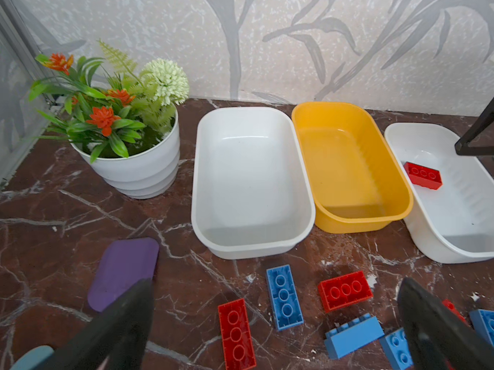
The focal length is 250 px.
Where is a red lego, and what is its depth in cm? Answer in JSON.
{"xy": [238, 351], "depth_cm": 27.1}
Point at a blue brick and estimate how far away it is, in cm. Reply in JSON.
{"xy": [345, 339], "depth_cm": 28.0}
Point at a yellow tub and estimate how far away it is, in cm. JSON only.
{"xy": [362, 194], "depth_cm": 44.2}
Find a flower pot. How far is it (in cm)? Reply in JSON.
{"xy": [141, 175], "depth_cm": 32.5}
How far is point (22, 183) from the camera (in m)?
0.376
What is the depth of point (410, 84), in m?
0.597
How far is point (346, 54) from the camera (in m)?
0.535
